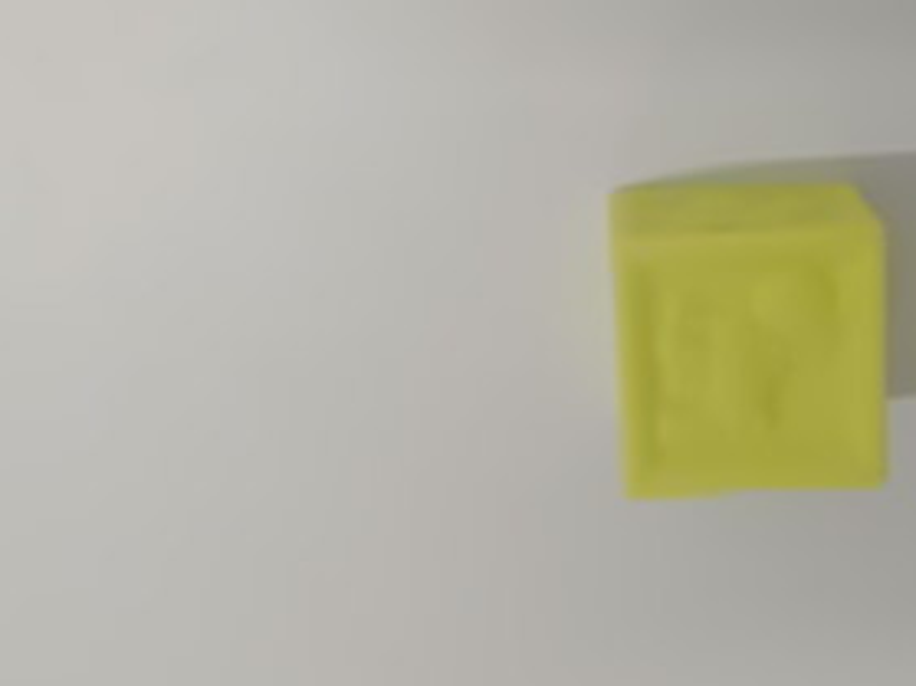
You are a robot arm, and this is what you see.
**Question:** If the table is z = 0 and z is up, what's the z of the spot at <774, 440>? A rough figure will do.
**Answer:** 5 cm.

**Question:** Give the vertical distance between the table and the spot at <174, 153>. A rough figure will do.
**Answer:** 0 cm.

